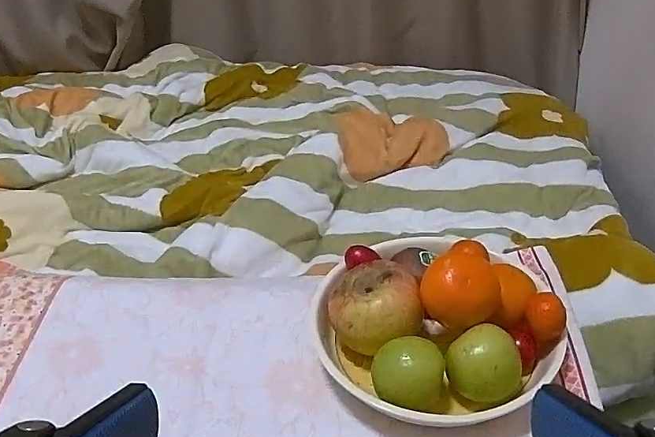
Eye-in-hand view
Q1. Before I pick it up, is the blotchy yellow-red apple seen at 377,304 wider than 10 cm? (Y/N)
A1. N

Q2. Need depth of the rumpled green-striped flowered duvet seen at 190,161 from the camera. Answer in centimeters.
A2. 105.4 cm

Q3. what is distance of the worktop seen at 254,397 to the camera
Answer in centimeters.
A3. 42.6 cm

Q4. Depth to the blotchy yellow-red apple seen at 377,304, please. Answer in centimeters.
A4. 41.4 cm

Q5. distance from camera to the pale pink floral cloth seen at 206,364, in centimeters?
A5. 45.3 cm

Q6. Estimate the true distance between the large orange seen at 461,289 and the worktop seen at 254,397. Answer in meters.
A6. 0.171 m

